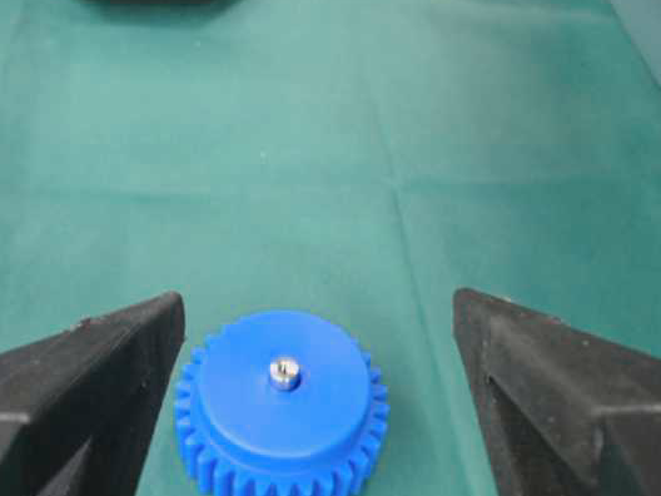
[request] is the spot at pixel column 347, row 322 behind the spot at pixel column 225, row 113 depth-wise
Answer yes or no.
[reply] no
[request] is the spot at pixel column 461, row 34 behind the spot at pixel column 220, row 412 depth-wise
Answer yes or no.
[reply] yes
[request] is the spot at pixel column 581, row 266 behind the spot at pixel column 521, row 1 depth-wise
Answer yes or no.
[reply] no
[request] Estimate depth: the spot at pixel column 66, row 170.
[reply] approx. 17.3 in
[request] Using depth, how far is the spot at pixel column 220, row 412 from the spot at pixel column 461, row 34?
[reply] approx. 14.3 in
[request] how far away is the spot at pixel column 521, row 1 from the spot at pixel column 66, row 170
[reply] approx. 14.0 in
